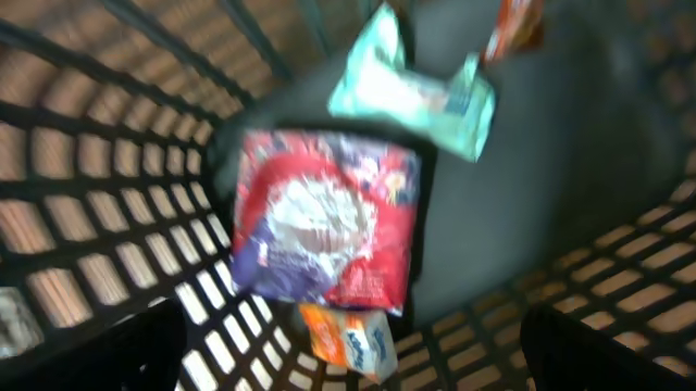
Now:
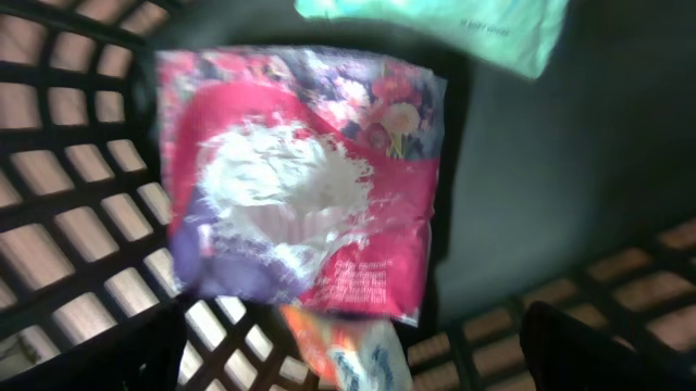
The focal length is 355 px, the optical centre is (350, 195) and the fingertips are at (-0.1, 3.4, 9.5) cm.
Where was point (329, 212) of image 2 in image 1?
[350, 236]
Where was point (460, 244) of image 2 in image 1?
[429, 268]
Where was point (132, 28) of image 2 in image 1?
[219, 113]
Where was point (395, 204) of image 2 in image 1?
[389, 233]
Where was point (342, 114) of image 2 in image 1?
[361, 175]
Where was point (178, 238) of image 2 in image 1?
[242, 253]
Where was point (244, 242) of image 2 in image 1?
[291, 254]
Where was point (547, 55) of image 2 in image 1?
[480, 147]
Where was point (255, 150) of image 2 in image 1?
[307, 194]
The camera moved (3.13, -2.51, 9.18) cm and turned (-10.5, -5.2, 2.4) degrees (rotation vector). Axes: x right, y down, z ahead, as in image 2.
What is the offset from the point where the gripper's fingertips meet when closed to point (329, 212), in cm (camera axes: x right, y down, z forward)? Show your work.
Same point in image 1: (350, 236)
Lens distortion: small
With the camera's turn undone = (350, 236) rotated by (10.5, 5.2, -2.4) degrees = (383, 170)
Disparity in x = 383 − 329 = 54 px
Pixels from centre = 383 − 350 = 33 px
Depth = (focal length × move right − pixels from centre × move ahead) ÷ disparity = (355 × 3.13 − 33 × 9.18) ÷ 54 = (1111.15 − 302.94) ÷ 54 = 808.21 ÷ 54 = 15.0 cm
Right of the camera = (x − centre x) × depth ÷ focal length = (329 − 350) × 15.0 ÷ 355 = -0.9 cm
Down from the camera = (y − centre y) × depth ÷ focal length = (212 − 195) × 15.0 ÷ 355 = 0.7 cm
Offset = (right, down, depth) − fingertips = (-0.9, 0.7, 15.0) − (-0.1, 3.4, 9.5) = (-0.8, -2.7, 5.5) cm
Between the fingers? no
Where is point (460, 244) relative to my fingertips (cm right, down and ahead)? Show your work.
Same point in image 1: (429, 268)
Lens distortion: small
With the camera's turn undone = (429, 268) rotated by (10.5, 5.2, -2.4) degrees = (463, 199)
Disparity in y = 199 − 244 = -45 px
Pixels from centre = 199 − 195 = 4 px
Depth = (focal length × move down − pixels from centre × move ahead) ÷ disparity = (355 × (-2.51) − 4 × 9.18) ÷ (-45) = (-891.05 − 36.72) ÷ (-45) = -927.77 ÷ (-45) = 20.6 cm
Right of the camera = (x − centre x) × depth ÷ focal length = (460 − 350) × 20.6 ÷ 355 = 6.4 cm
Down from the camera = (y − centre y) × depth ÷ focal length = (244 − 195) × 20.6 ÷ 355 = 2.8 cm
Offset = (right, down, depth) − fingertips = (6.4, 2.8, 20.6) − (-0.1, 3.4, 9.5) = (6.5, -0.6, 11.1) cm
Between the fingers? no
